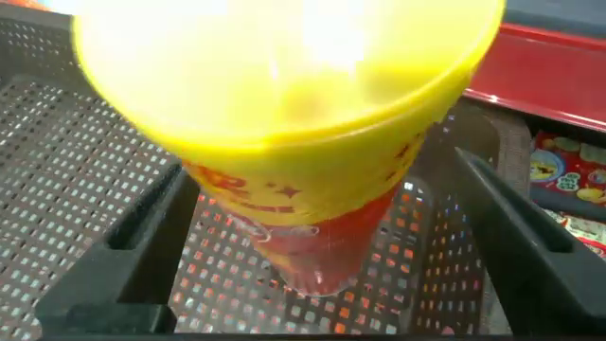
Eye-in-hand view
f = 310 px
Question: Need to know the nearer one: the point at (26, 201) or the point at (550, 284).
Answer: point at (550, 284)

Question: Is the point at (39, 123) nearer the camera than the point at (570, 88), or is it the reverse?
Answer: point at (570, 88)

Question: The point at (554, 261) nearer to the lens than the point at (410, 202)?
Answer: Yes.

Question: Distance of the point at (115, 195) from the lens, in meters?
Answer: 0.283

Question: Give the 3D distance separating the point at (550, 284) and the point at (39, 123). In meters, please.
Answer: 0.423

